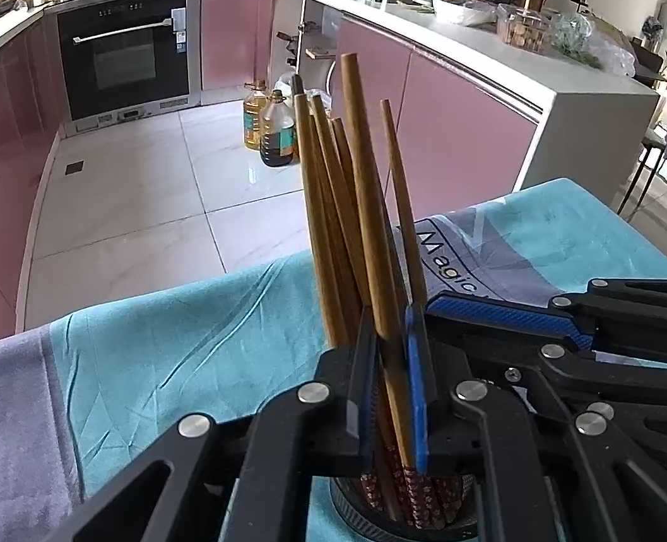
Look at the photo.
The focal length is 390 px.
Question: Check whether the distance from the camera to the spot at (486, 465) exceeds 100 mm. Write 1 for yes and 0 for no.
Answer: 0

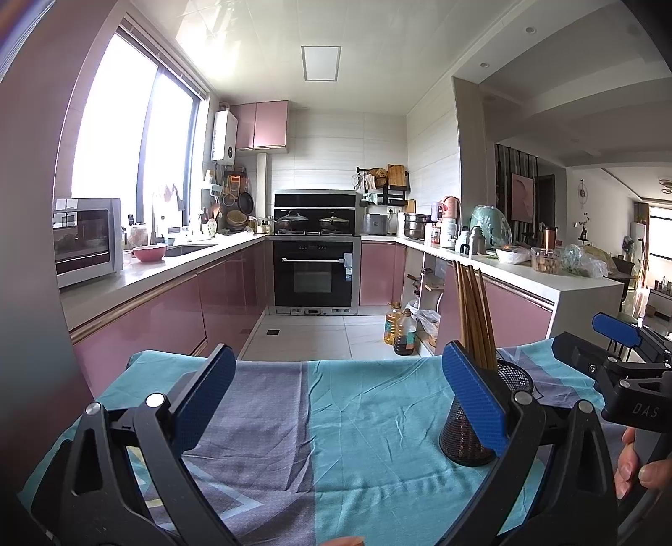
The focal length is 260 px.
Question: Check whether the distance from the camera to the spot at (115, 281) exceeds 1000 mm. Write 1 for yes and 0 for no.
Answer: 0

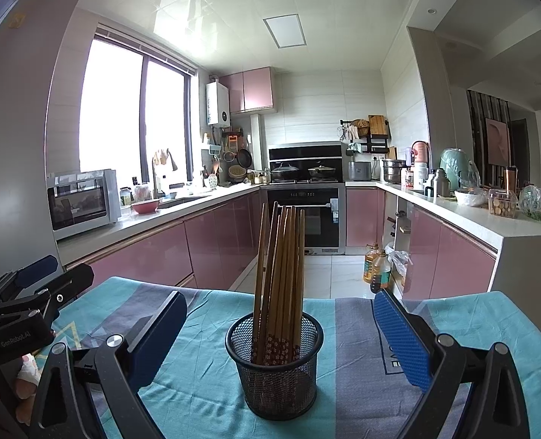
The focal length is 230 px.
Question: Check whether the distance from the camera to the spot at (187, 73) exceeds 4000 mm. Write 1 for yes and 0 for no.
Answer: 0

